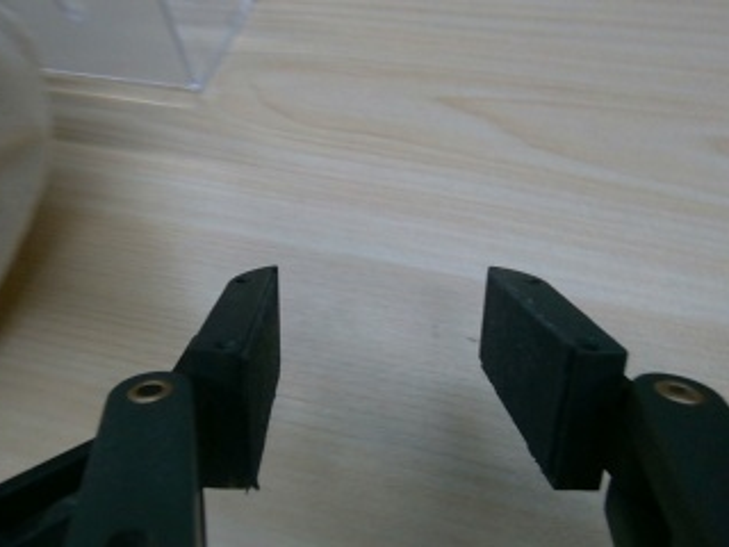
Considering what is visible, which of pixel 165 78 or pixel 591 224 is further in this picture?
pixel 165 78

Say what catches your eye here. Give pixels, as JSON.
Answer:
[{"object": "clear rack", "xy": [140, 37]}]

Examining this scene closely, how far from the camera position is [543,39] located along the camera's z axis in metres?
0.192

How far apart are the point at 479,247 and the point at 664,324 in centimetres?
5.1

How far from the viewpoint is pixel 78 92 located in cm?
18.5

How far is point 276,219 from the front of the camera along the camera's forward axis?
0.153 metres

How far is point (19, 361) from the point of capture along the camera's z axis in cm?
13.1

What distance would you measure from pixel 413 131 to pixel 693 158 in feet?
0.291

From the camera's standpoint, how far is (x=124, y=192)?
16.0 centimetres

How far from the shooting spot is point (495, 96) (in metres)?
0.177

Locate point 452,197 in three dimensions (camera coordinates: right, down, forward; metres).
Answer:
(0.027, -0.024, 0.156)

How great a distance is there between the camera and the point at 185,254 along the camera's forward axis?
0.483 feet

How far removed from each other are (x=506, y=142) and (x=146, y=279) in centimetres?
12.2

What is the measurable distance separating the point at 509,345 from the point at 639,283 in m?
0.072

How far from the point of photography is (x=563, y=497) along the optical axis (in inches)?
4.46

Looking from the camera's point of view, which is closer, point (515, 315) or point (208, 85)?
point (515, 315)

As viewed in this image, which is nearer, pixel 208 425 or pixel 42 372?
pixel 208 425

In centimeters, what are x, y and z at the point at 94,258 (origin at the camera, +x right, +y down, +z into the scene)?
(-8.3, -0.5, 14.7)
